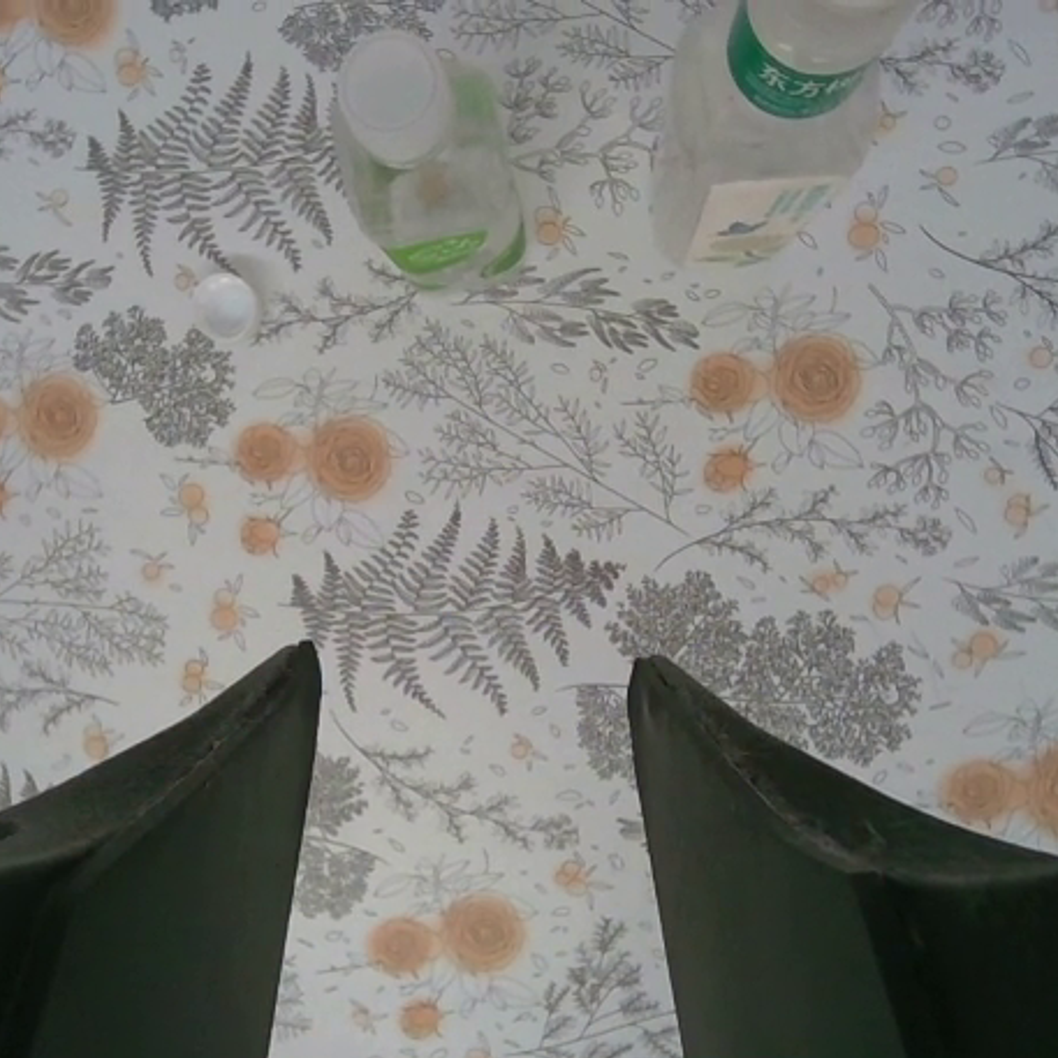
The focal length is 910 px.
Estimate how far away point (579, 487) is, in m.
0.422
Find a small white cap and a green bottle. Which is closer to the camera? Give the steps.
Small white cap: at (225, 304), depth: about 42.5 cm
Green bottle: at (427, 163), depth: about 28.6 cm
Depths: 28.6 < 42.5
Closer: green bottle
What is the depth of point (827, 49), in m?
0.224
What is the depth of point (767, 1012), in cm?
7.7
